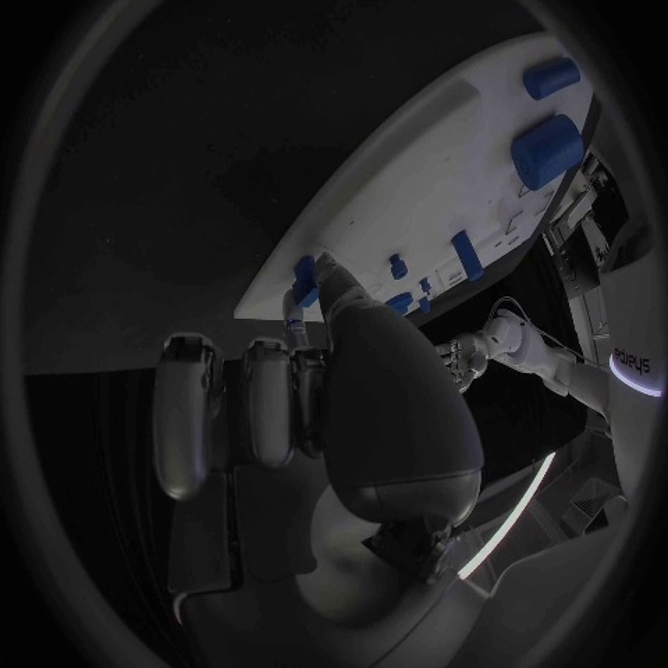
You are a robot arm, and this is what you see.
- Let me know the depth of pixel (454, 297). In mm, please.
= 481
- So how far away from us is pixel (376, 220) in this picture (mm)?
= 103
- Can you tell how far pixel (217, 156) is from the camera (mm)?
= 61
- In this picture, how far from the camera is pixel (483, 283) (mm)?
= 461
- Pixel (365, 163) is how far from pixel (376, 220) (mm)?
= 30
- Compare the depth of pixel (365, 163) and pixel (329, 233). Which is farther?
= pixel (329, 233)
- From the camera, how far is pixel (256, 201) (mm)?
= 90
